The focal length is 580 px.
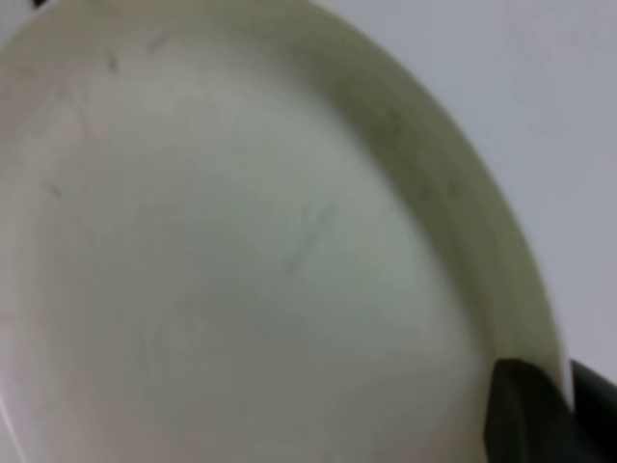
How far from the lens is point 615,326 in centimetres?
25.5

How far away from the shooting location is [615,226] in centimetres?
24.8
